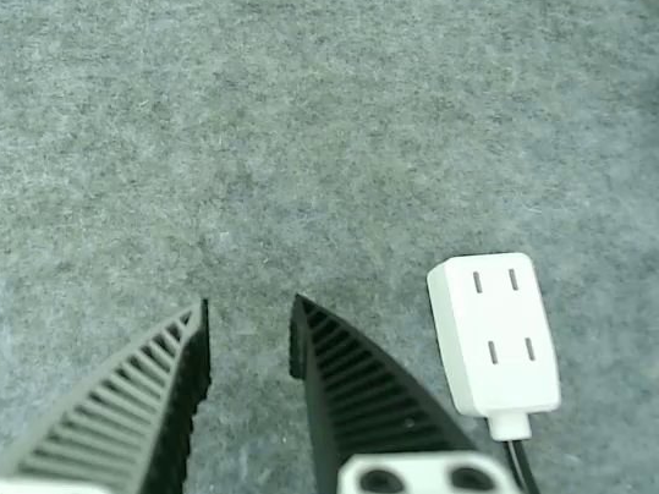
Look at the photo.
Physically, the outlet block @ 494,336 is about 57 mm in length.
A grasp on the outlet block @ 494,336 requires a jaw opening of about 33 mm.
